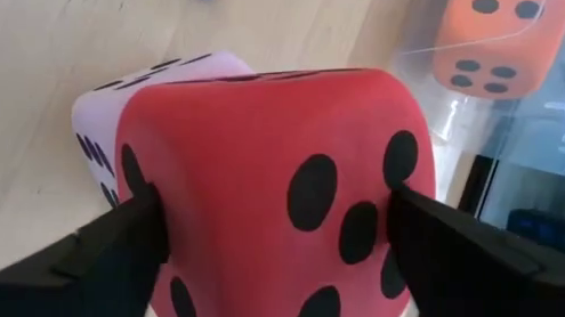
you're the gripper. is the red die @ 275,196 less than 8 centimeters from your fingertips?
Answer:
Yep.
